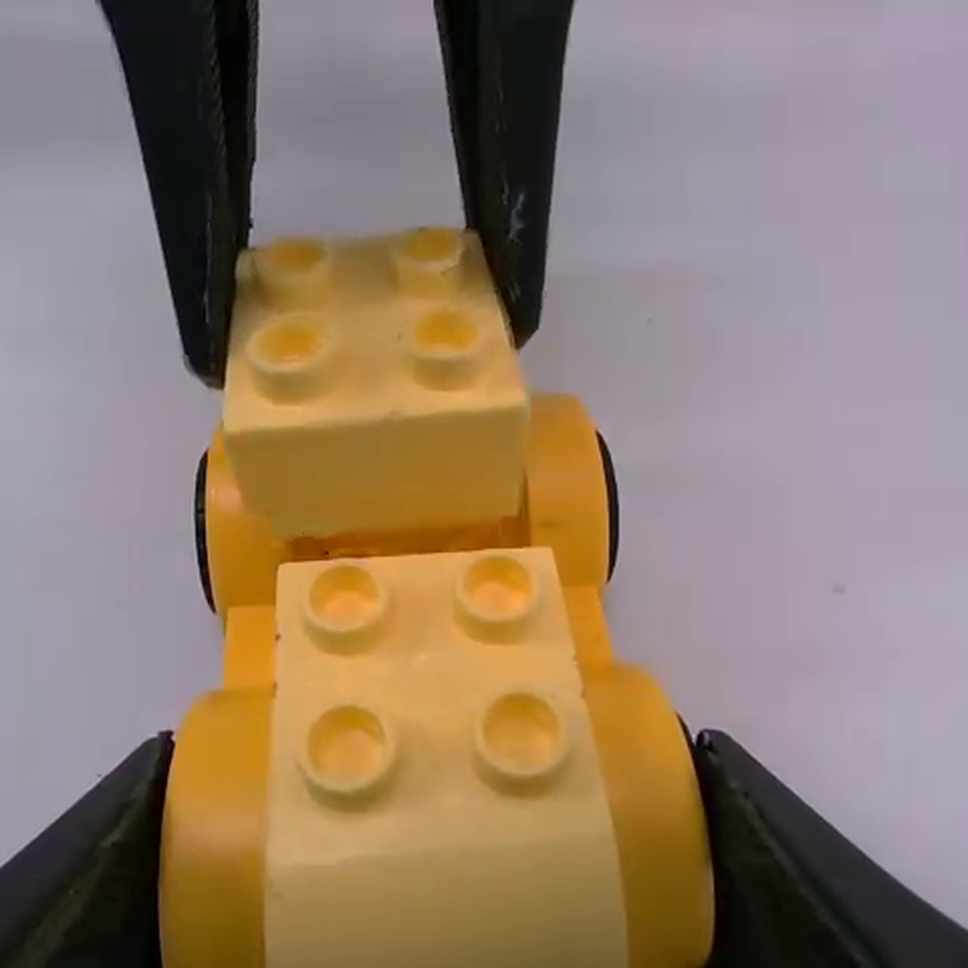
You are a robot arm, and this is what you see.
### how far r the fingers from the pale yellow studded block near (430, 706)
2.2 cm.

